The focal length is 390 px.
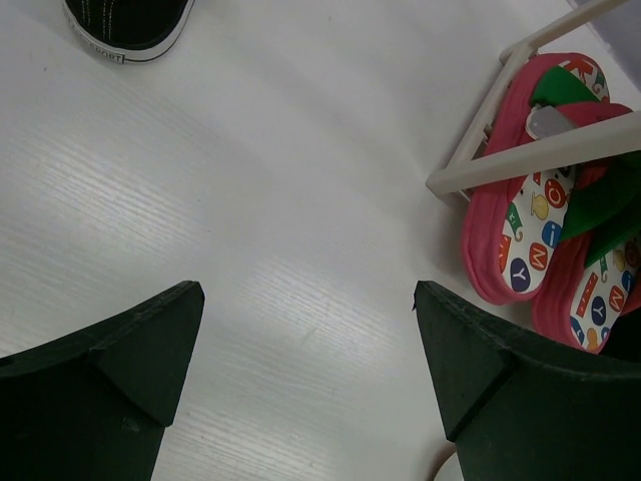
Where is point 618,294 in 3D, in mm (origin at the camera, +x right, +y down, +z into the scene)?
(275, 45, 361)

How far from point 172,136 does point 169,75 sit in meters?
0.042

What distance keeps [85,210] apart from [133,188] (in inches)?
1.23

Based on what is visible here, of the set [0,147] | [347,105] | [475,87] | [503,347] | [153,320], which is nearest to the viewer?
[503,347]

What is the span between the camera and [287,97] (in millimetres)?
301

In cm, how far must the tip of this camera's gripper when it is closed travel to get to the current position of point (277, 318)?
14.9

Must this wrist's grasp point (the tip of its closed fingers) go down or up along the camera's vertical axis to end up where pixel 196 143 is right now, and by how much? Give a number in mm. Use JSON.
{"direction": "up", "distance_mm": 87}

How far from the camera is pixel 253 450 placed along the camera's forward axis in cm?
27.9

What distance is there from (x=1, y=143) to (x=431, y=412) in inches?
14.61

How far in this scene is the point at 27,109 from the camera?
23.0 cm

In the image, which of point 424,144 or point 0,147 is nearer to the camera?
point 0,147

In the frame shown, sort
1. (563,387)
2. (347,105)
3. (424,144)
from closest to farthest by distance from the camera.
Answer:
(563,387) < (347,105) < (424,144)

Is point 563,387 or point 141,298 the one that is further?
point 141,298

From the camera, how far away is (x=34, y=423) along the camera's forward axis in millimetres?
65

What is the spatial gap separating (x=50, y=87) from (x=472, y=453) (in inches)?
11.29

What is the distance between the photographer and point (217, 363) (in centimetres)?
27.1

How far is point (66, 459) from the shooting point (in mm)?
74

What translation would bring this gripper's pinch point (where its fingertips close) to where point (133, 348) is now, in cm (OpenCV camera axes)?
(-4.2, 1.0, -5.1)

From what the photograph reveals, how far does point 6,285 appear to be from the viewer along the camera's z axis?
0.731 feet

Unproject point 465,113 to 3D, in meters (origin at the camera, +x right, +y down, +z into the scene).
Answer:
(0.138, -0.129, 0.379)

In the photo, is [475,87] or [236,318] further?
[475,87]

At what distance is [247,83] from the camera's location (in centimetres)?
28.8

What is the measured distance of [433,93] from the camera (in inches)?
14.30

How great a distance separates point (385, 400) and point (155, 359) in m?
0.258

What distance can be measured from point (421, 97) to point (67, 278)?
31.4 cm

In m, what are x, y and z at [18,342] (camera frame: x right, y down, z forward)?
(-0.176, 0.056, 0.224)

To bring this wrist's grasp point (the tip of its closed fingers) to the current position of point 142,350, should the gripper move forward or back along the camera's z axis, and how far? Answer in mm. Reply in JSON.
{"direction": "back", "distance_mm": 46}
